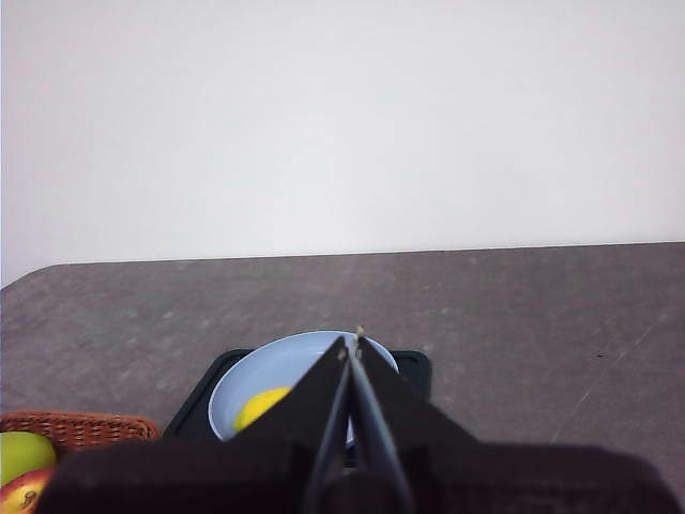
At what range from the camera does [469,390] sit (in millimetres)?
507

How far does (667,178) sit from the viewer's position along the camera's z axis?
2.311 ft

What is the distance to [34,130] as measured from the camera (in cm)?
87.1

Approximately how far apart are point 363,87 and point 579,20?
0.304 m

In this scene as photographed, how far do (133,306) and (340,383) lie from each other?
0.769 metres

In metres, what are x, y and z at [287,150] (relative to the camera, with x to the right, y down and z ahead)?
(-0.105, -0.174, 0.797)

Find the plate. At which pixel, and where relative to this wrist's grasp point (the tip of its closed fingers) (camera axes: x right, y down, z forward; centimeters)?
[240, 383], offset (-12.3, 11.2, 40.9)

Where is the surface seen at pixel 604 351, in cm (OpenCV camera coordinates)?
(27.8, 10.6, 53.2)

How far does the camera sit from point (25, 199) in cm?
94.0

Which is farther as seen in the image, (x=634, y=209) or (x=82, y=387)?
(x=634, y=209)

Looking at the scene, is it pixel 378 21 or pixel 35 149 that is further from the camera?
pixel 35 149

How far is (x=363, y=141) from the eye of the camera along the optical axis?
76.7 centimetres

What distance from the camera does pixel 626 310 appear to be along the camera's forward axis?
0.595 m

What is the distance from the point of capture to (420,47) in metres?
0.695

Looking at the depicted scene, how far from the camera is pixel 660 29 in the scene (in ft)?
2.061

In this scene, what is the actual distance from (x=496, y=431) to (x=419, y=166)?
439 millimetres

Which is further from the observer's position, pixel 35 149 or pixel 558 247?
pixel 35 149

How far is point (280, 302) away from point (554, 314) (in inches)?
15.04
